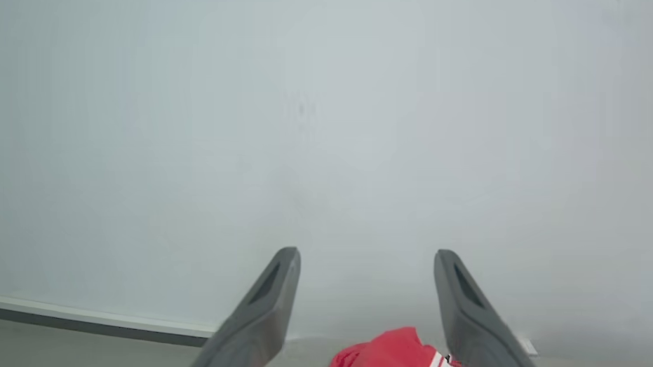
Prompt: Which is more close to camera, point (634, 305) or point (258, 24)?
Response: point (258, 24)

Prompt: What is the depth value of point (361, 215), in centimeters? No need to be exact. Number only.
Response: 52

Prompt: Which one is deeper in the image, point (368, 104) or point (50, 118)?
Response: point (50, 118)

